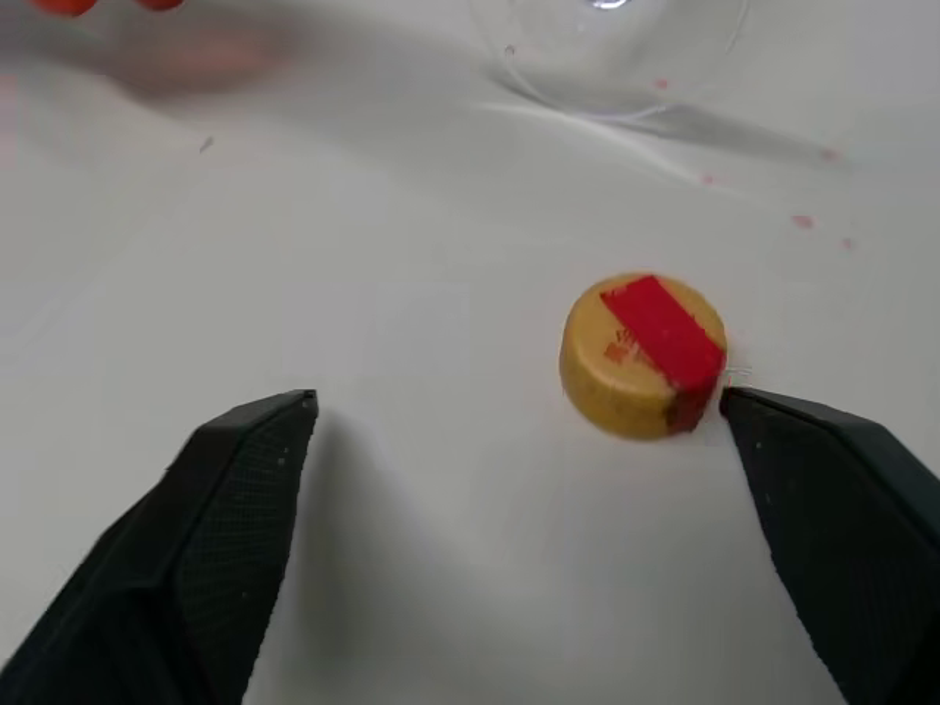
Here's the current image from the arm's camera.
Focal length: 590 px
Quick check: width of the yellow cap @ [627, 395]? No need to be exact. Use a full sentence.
The real width of the yellow cap @ [627, 395] is roughly 1 inch.

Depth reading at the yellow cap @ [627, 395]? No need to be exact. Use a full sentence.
The yellow cap @ [627, 395] sits 4 inches from the camera.

